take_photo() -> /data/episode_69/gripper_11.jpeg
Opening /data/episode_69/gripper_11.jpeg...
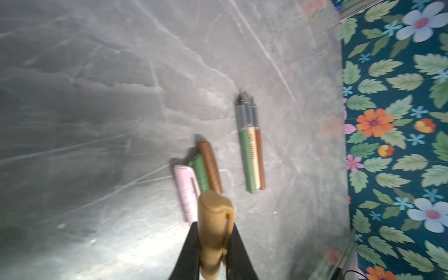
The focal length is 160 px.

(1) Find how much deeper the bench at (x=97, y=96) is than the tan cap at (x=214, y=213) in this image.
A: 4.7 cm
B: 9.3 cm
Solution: A
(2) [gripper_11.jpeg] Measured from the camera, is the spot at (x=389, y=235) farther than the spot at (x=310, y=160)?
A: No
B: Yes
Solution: B
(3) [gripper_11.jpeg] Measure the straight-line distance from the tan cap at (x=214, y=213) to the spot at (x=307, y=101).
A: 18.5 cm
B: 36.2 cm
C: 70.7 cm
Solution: B
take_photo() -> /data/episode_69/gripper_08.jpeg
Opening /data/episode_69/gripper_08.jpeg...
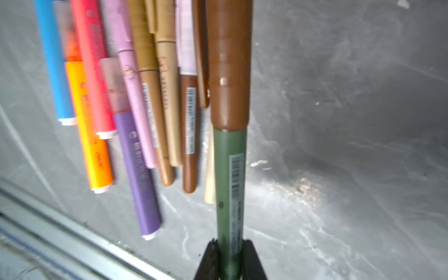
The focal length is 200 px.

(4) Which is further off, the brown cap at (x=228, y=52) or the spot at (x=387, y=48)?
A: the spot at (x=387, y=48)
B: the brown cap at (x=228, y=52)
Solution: A
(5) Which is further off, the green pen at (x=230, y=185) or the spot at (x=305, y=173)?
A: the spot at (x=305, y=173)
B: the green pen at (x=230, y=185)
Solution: A
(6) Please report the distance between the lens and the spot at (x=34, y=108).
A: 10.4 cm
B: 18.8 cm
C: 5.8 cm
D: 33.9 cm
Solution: B
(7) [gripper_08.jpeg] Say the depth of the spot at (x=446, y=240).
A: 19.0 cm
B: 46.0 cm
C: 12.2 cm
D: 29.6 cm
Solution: C
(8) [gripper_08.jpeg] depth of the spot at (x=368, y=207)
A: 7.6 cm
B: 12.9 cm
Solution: B
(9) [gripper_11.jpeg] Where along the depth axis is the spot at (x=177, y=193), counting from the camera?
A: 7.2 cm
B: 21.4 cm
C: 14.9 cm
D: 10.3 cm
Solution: C
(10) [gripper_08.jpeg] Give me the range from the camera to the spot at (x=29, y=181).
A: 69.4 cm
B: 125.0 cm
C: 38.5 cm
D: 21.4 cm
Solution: D
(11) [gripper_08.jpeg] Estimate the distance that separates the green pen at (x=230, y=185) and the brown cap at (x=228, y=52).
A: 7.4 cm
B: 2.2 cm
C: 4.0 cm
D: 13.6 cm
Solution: C
